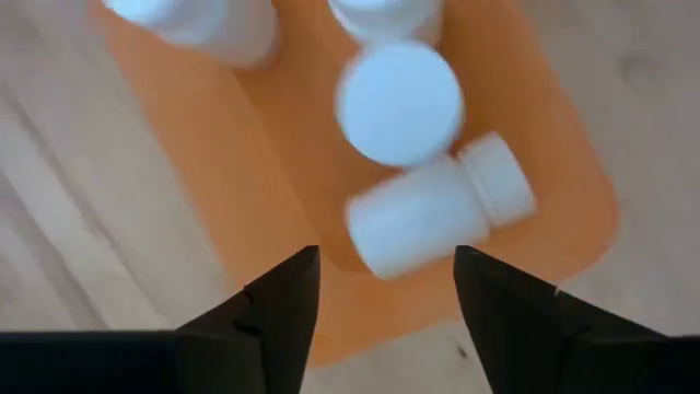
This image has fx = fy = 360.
I'd like to know the distance between the spot at (626, 253) and the spot at (39, 325). (Unit: centimetres)
37.8
the depth at the spot at (221, 87), in centimetres?
19.5
I'm trying to figure out if the spot at (525, 159) or the spot at (39, 325) is closer to the camera. Which?
spot at (525, 159)
